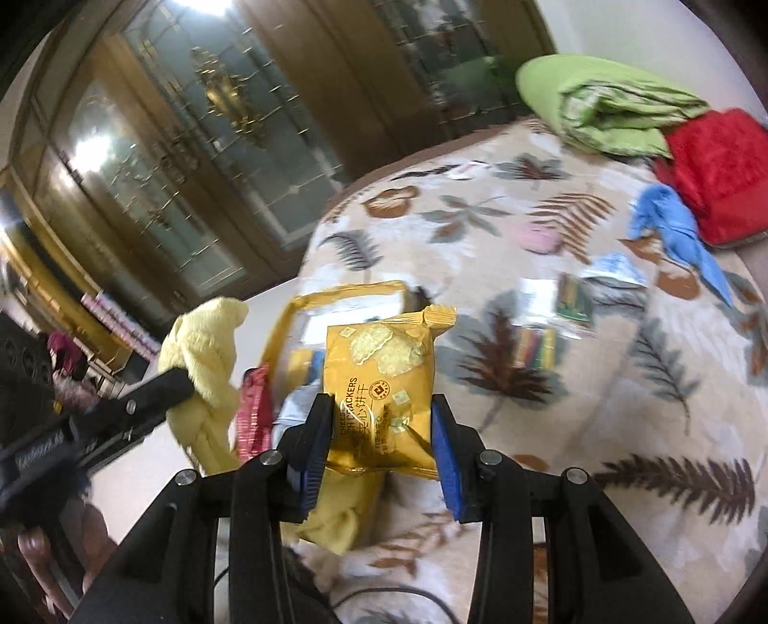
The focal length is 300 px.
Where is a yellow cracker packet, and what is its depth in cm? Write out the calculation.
Location: (379, 375)
Edges: (323, 382), (432, 394)
Size in pixels = sqrt((432 - 323)^2 + (394 - 382)^2) = 110 px
Physical size ≈ 4.4 cm
Depth = focal length * physical size / size in pixels = 300 * 4.4 / 110 = 12.0 cm
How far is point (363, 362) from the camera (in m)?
0.118
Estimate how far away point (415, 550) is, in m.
0.175
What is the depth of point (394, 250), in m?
0.455
